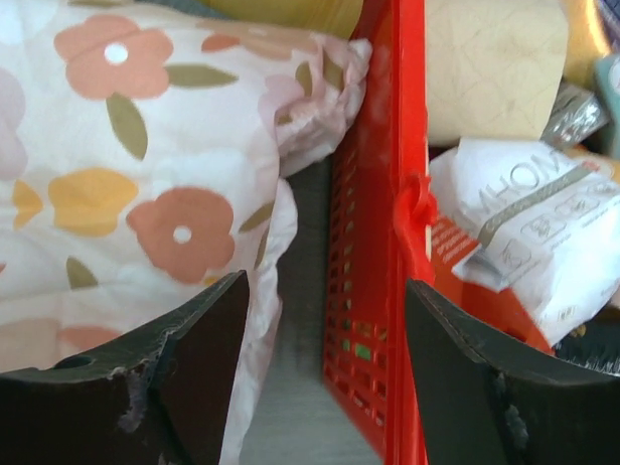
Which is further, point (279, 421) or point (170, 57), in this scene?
point (279, 421)

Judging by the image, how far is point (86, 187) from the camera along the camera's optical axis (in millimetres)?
221

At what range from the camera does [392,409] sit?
19.2cm

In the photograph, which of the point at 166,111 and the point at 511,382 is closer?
the point at 511,382

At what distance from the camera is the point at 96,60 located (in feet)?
0.708

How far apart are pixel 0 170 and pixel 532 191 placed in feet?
0.990

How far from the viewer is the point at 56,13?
0.220 meters

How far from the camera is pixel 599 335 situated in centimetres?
32.1

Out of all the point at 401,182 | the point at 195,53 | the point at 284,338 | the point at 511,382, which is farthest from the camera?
the point at 284,338

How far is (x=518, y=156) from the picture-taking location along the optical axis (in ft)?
0.955

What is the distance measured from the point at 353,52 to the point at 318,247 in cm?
19.0

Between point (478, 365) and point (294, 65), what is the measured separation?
22.0 cm

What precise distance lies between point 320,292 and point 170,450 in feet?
1.145

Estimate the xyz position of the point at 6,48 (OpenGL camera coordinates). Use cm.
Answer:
(-14.4, 8.7, -21.3)

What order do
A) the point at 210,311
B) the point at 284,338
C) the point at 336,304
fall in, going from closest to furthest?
the point at 210,311
the point at 336,304
the point at 284,338

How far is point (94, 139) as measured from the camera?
21.6 cm

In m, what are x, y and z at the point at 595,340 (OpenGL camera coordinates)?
(0.219, -0.083, -0.319)

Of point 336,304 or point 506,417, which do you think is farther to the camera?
point 336,304

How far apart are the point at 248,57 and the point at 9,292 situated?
179 millimetres

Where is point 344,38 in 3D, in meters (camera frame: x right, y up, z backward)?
(0.028, 0.155, -0.348)

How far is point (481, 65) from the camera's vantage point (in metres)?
0.280

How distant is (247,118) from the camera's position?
0.727 feet

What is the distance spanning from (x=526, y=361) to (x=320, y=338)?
0.353 metres
